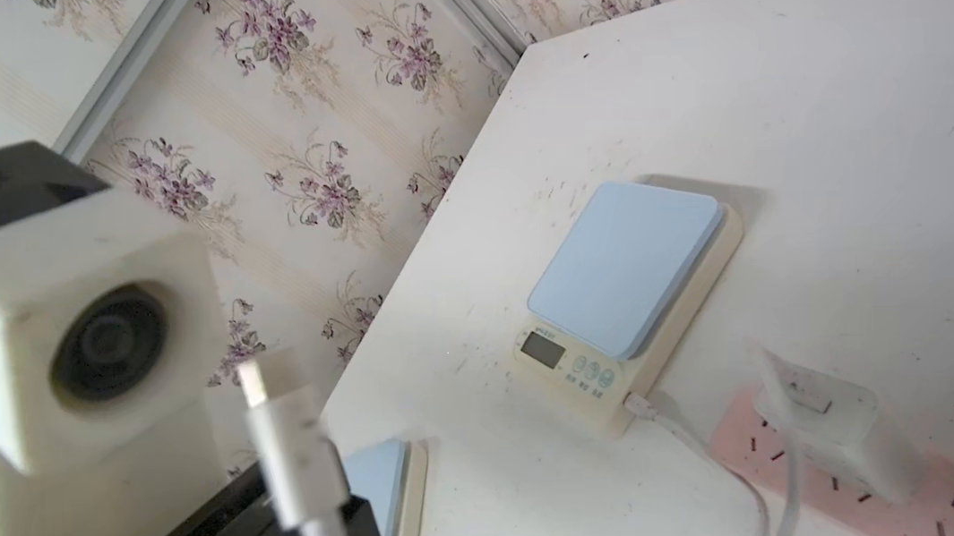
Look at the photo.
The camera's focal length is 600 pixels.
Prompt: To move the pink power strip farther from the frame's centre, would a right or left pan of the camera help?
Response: left

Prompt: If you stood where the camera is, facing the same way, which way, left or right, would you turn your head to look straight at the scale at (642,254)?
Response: right

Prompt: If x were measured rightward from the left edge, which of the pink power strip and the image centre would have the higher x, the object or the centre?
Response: the object

